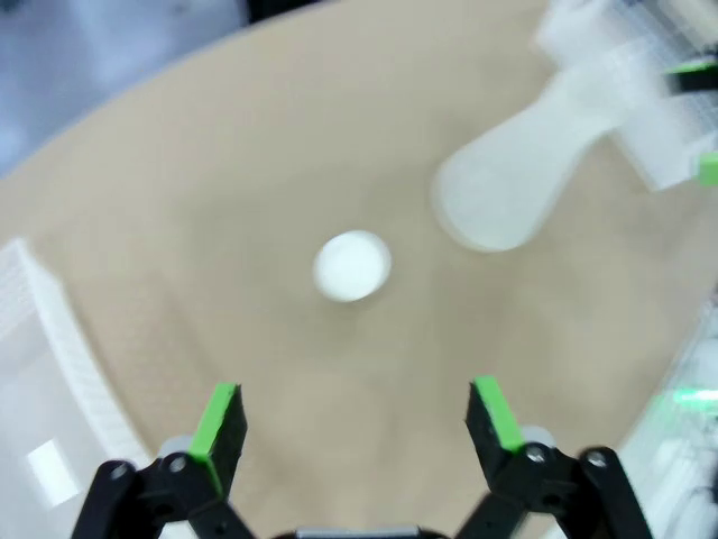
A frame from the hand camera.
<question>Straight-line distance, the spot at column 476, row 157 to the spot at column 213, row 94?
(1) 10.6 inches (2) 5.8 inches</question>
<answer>1</answer>
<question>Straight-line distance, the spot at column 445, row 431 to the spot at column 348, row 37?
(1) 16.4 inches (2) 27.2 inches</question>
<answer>1</answer>
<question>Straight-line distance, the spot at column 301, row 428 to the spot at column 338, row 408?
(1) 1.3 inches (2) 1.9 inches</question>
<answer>1</answer>
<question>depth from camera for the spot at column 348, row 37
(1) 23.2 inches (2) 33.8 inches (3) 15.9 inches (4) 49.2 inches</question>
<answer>3</answer>
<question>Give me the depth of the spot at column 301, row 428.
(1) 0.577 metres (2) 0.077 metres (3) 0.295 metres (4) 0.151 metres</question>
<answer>3</answer>
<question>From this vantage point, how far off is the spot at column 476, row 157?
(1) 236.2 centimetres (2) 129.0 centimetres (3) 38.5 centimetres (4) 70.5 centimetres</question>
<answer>3</answer>
